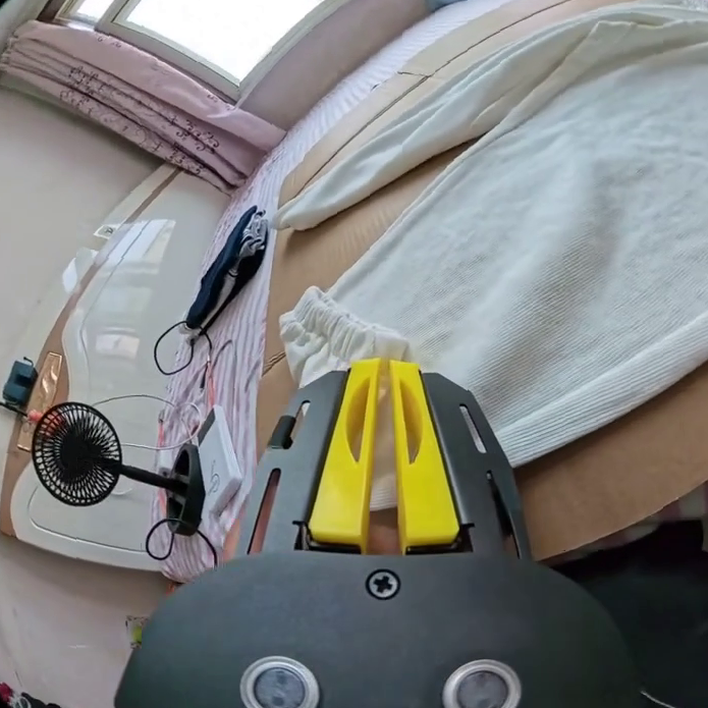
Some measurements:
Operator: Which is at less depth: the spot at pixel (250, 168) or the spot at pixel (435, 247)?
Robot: the spot at pixel (435, 247)
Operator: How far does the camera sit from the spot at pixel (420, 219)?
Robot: 0.257 m
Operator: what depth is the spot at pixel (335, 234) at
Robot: 0.388 m
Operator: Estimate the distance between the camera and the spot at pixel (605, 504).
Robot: 0.094 m
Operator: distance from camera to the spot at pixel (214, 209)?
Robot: 1.473 m
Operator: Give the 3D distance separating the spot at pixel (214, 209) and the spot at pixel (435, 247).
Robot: 1.713 m
